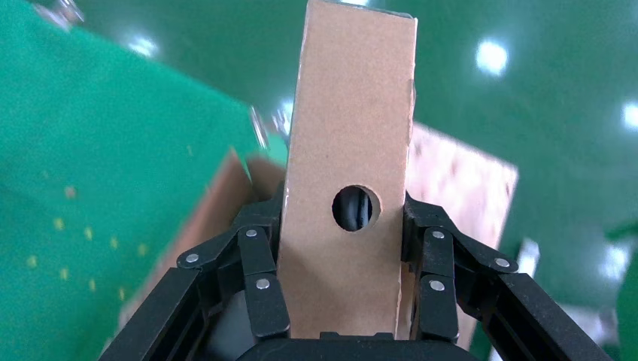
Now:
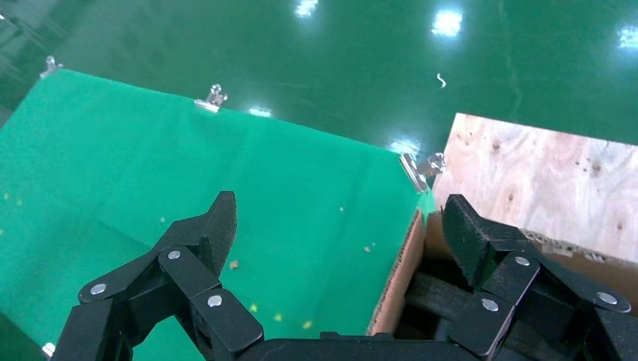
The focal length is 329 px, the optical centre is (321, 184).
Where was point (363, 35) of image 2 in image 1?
out of view
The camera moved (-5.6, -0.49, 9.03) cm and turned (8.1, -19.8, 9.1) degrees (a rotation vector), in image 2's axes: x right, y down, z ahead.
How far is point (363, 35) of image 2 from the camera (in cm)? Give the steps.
Same point in image 1: out of view, so can't triangulate
Estimated depth ≈ 68.0 cm
